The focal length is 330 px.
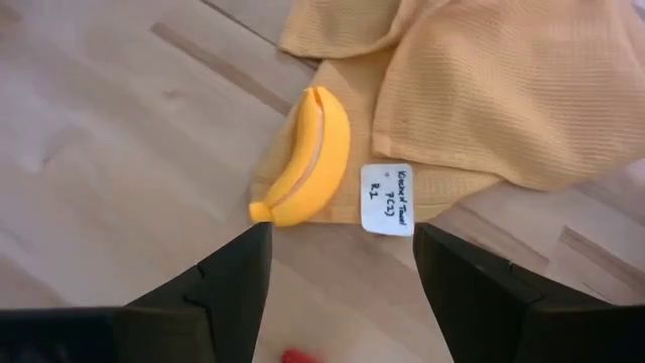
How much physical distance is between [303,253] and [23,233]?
0.183 metres

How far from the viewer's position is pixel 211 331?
0.202ft

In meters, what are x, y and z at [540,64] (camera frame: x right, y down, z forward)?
(0.163, -0.088, 0.241)

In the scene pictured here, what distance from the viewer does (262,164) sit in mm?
223

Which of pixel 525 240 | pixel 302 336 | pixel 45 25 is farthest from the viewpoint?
pixel 45 25

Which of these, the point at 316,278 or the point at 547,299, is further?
the point at 316,278

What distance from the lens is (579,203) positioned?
234 millimetres

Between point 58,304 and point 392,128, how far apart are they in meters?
0.245

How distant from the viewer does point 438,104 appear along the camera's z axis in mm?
226

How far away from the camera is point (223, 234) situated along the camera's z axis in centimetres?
21.7

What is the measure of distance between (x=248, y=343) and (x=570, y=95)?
0.872 feet

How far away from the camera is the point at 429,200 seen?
220 millimetres

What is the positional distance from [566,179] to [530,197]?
25 mm

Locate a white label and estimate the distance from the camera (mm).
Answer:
(388, 198), 221 mm

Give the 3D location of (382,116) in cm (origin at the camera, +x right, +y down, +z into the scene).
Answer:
(4.4, -4.7, 23.5)

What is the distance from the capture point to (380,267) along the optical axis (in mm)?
217

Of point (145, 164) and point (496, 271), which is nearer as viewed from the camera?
point (496, 271)

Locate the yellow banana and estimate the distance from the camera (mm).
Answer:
[306,156], 200 mm

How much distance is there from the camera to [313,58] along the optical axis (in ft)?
0.819
